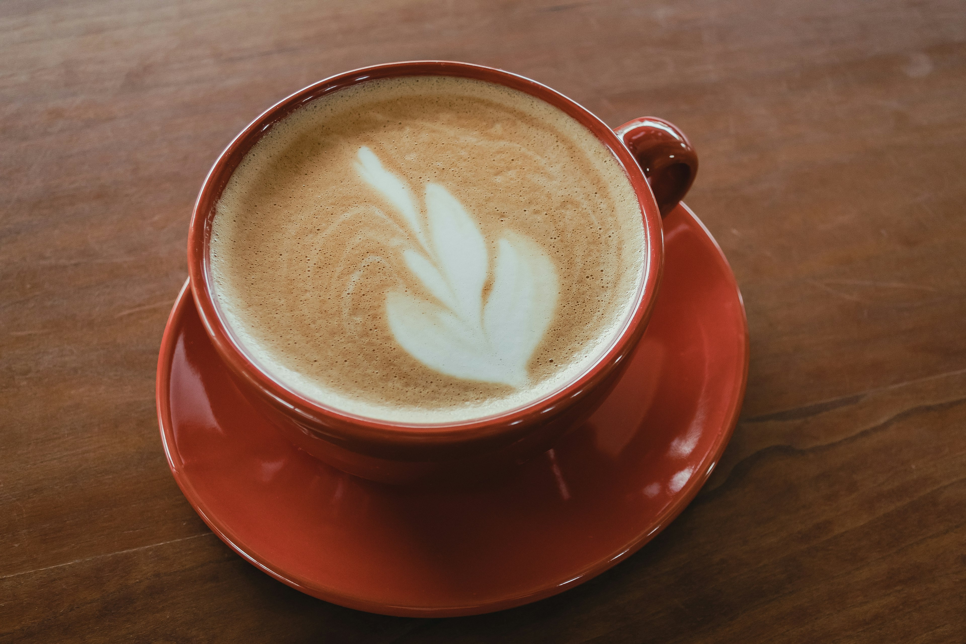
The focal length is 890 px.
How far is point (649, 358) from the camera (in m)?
0.26
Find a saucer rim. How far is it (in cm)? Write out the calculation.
Pixel: (440, 612)
Edge pixels: (185, 496), (716, 463)
Span in pixels = sqrt((716 - 185)^2 + (496 - 463)^2) = 532 px
Actual span: about 13.2 cm
Depth = focal length * actual span / span in pixels = 890 * 13.2 / 532 = 22.1 cm
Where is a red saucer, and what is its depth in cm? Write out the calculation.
Pixel: (476, 520)
Edge pixels: (206, 520), (737, 414)
Span in pixels = sqrt((737 - 206)^2 + (520 - 414)^2) = 541 px
Actual span: about 13.9 cm
Depth = focal length * actual span / span in pixels = 890 * 13.9 / 541 = 22.9 cm
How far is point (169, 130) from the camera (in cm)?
31.0
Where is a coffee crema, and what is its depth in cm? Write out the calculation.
Pixel: (425, 250)
Edge pixels: (212, 254), (641, 242)
Span in pixels = sqrt((641 - 212)^2 + (254 - 242)^2) = 429 px
Actual span: about 11.1 cm
Depth = focal length * actual span / span in pixels = 890 * 11.1 / 429 = 23.0 cm
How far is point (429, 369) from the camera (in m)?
0.21
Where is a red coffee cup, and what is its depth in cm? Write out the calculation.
Pixel: (481, 435)
Edge pixels: (261, 412), (694, 173)
Span in pixels = sqrt((694 - 261)^2 + (412 - 173)^2) = 495 px
Actual span: about 11.5 cm
Depth = focal length * actual span / span in pixels = 890 * 11.5 / 495 = 20.7 cm
